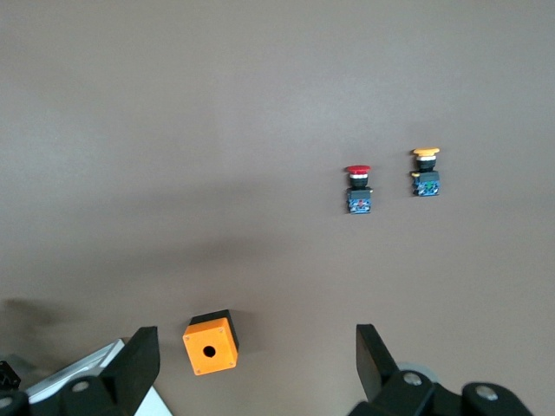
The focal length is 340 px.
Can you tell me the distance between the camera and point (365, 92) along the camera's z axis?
540 millimetres

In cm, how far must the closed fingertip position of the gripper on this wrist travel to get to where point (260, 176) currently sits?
41.9

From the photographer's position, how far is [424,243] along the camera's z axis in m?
0.589

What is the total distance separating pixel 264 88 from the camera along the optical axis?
1.767 ft

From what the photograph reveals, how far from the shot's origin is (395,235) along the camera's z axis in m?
0.586

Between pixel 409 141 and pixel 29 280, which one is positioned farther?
pixel 29 280

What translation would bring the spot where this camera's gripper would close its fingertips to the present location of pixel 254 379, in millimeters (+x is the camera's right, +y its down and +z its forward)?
(-37, 266, 476)

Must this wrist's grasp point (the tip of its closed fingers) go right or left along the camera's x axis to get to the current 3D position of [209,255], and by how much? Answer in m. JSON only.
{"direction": "left", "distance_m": 0.113}

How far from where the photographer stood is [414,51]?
1.731ft

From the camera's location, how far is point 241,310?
0.613 meters

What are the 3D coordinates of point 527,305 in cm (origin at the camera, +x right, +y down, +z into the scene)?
(45.6, 17.7, 61.1)

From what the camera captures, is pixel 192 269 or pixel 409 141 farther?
pixel 192 269

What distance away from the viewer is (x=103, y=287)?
60.4 cm

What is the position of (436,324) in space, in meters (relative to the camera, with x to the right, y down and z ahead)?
(0.291, 0.214, 0.618)

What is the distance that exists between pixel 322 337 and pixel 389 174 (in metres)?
0.321

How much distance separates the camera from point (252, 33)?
1.714 ft

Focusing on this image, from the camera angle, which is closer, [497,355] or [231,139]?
[231,139]

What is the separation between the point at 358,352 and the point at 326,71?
47.8cm

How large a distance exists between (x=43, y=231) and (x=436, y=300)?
2.338 ft

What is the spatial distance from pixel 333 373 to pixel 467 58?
599mm

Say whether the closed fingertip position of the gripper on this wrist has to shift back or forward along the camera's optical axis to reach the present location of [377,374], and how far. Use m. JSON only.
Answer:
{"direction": "back", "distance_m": 0.049}

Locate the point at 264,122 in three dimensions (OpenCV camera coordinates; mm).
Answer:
(-24, -142, 549)

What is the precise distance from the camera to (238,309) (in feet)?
2.009

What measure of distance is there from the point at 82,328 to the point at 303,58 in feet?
2.032

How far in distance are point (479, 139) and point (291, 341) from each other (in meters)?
0.481
